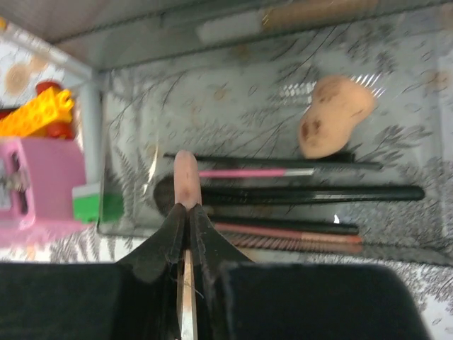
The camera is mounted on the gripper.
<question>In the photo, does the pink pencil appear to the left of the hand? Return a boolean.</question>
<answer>False</answer>
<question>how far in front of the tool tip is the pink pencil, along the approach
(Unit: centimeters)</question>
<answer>Around 7cm</answer>
